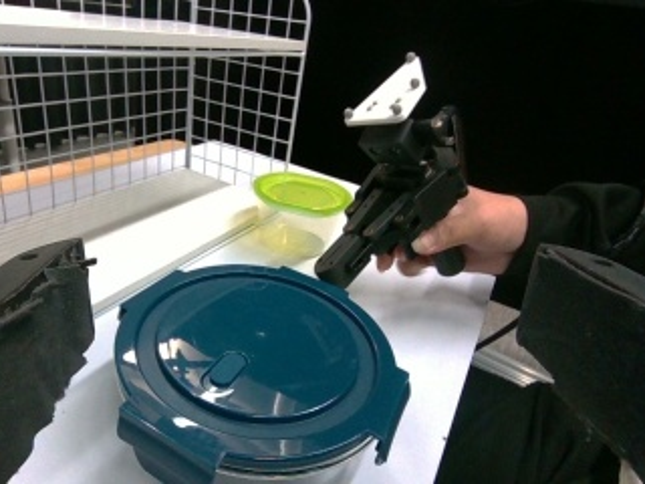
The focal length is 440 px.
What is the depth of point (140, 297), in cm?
25.3
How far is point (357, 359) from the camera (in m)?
0.231
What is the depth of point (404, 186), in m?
0.322
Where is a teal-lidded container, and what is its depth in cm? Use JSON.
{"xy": [261, 353], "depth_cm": 22.4}
